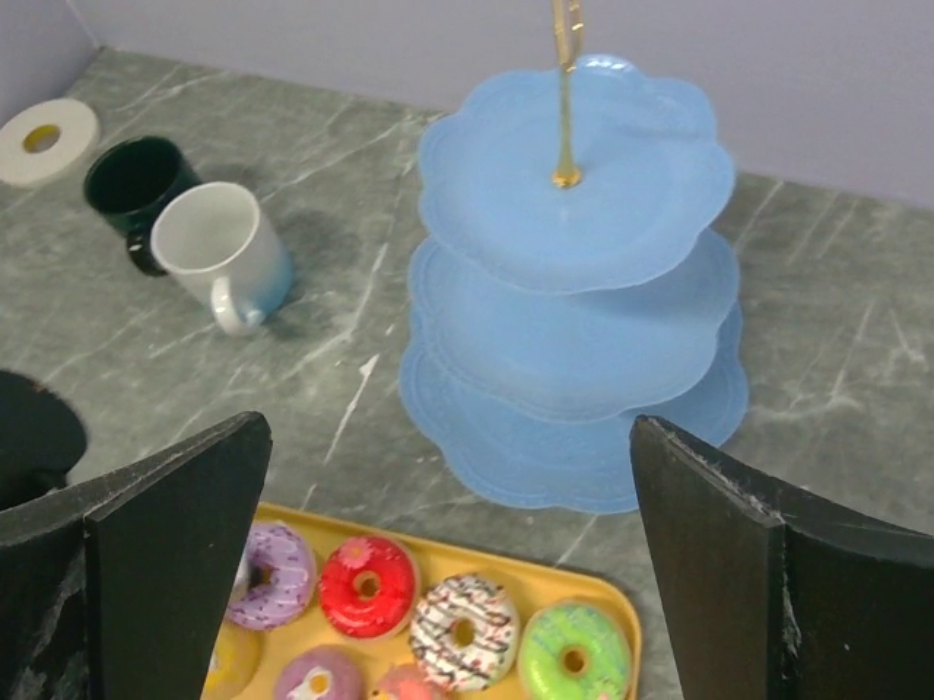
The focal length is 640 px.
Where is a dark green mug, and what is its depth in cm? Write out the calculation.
Location: (140, 174)
Opposite edges: (114, 228), (191, 171)
Size in pixels = √((191 − 114)² + (228 − 171)²) = 96 px
Physical size ≈ 7.8 cm
Depth = focal length × physical size / size in pixels = 640 × 7.8 / 96 = 52.0 cm
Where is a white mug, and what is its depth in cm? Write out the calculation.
Location: (209, 226)
Opposite edges: (177, 198), (280, 306)
Size in pixels = √((280 − 177)² + (306 − 198)²) = 149 px
Physical size ≈ 11.8 cm
Depth = focal length × physical size / size in pixels = 640 × 11.8 / 149 = 50.7 cm
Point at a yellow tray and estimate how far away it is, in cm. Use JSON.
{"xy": [540, 586], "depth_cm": 42.4}
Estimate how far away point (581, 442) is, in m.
0.464
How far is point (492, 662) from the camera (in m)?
0.380
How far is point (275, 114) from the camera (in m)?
0.671
